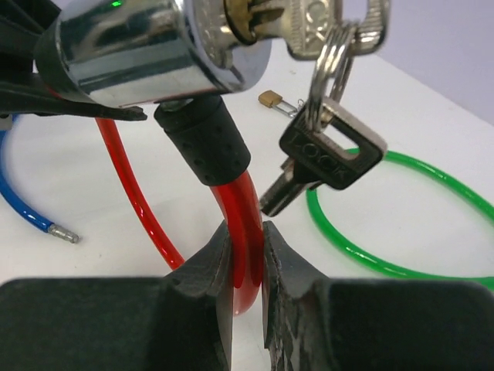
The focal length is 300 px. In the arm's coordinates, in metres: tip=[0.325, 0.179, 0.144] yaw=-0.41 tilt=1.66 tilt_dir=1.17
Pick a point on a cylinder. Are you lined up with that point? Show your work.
Cylinder: at (119, 53)
Where the gripper would land if it went straight down: (242, 329)
Gap right in the image ≈ -0.036 m
Gap up in the image ≈ -0.013 m, ignoring height (the point only appears above the landing spot because of the viewpoint)
Image right, in the arm's axes = (cos(yaw), sin(yaw)) = (cos(-0.41), sin(-0.41)) = (0.917, -0.399)
Image up, in the arm's axes = (-sin(yaw), cos(yaw)) = (0.399, 0.917)
Move = gap right × image right + gap up × image up = -0.036 × (0.917, -0.399) + (-0.013) × (0.399, 0.917) = (-0.038, 0.002) m
New position = tip + move = (0.325, 0.179) + (-0.038, 0.002) = (0.287, 0.181) m
Distance to move = √((-0.038)² + 0.002²) = 0.038 m
Lined up (within 0.02 m)? 0.038 ≥ 0.02, so no
